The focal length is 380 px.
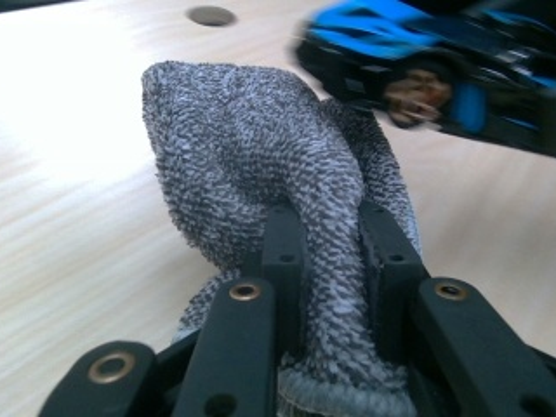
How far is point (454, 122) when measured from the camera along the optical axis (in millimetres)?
115

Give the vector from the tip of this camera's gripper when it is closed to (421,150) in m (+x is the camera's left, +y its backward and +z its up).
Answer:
(-0.097, -0.174, 0.052)

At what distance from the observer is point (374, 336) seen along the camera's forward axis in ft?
0.225

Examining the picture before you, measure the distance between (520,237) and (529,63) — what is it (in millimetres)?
161

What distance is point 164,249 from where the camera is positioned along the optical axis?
7.87 inches

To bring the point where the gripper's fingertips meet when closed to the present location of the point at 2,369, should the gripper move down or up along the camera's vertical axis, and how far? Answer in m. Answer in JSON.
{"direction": "down", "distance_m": 0.057}

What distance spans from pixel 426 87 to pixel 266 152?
0.052m

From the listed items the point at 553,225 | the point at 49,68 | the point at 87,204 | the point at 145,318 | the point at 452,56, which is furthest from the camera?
the point at 49,68

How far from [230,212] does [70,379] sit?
51mm

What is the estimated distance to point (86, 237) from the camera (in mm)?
198

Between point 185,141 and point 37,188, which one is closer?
point 185,141

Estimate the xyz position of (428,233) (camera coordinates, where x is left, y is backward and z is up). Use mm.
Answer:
(-94, -232, -16)

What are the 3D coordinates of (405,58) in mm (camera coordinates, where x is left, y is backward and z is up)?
(-36, -104, 42)

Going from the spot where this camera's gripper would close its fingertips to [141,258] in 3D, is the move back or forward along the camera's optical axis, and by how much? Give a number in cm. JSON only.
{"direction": "forward", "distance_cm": 8.1}

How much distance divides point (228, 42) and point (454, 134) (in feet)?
0.954

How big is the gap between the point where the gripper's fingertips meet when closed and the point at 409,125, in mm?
44

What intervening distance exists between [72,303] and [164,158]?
0.364 feet

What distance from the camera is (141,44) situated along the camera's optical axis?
33.2 centimetres

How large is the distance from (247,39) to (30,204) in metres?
0.250

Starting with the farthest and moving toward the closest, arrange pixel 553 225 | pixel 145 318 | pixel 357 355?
pixel 553 225 > pixel 145 318 > pixel 357 355

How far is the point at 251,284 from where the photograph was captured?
0.219 feet

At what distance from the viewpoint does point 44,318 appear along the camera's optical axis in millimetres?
168

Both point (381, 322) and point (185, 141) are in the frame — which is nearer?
point (381, 322)

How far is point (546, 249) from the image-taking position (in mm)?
237

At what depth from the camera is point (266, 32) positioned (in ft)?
1.258

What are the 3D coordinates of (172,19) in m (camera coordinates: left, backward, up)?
(0.102, -0.370, 0.184)

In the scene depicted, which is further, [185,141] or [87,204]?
[87,204]
